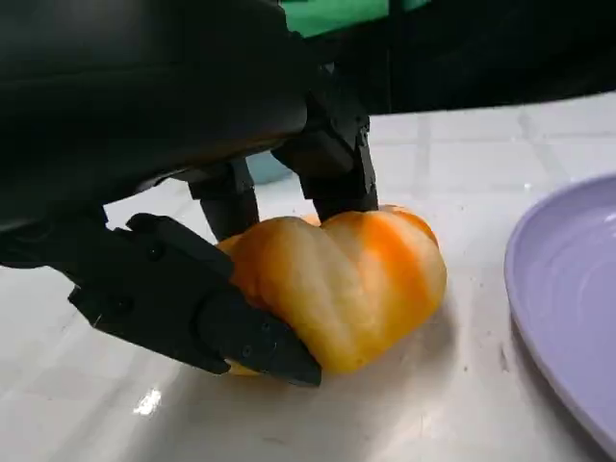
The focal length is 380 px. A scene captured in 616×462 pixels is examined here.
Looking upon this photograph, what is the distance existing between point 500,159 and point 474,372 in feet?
0.679

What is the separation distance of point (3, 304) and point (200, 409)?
0.167 m

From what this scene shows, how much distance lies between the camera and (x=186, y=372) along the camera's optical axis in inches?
6.49

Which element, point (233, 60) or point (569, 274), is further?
point (569, 274)

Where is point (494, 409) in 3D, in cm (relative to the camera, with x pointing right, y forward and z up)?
(6.4, 13.2, -6.2)

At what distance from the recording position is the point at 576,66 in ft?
1.795

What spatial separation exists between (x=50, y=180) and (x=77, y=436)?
137mm

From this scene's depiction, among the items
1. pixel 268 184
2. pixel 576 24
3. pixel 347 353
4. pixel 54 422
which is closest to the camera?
pixel 347 353

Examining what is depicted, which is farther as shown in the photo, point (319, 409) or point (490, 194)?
point (490, 194)

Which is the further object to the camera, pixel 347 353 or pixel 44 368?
pixel 44 368

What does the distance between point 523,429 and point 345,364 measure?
0.063 meters

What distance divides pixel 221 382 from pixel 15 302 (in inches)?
6.29

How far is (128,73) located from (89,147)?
0.047 feet

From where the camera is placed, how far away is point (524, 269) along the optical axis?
161mm

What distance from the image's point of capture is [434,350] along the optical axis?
156mm

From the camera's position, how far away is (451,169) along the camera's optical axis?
29.3 cm

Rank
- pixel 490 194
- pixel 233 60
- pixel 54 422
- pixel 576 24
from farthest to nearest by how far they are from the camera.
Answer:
pixel 576 24 > pixel 490 194 > pixel 54 422 > pixel 233 60

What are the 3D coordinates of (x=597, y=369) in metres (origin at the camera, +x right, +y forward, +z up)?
(0.100, 0.132, -0.049)

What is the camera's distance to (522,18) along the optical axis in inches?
21.22

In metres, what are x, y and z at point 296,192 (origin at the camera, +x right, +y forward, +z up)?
(-0.013, 0.298, 0.031)

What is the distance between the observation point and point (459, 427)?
0.420 ft

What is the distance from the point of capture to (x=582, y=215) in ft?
0.610

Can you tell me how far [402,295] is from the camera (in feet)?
0.442
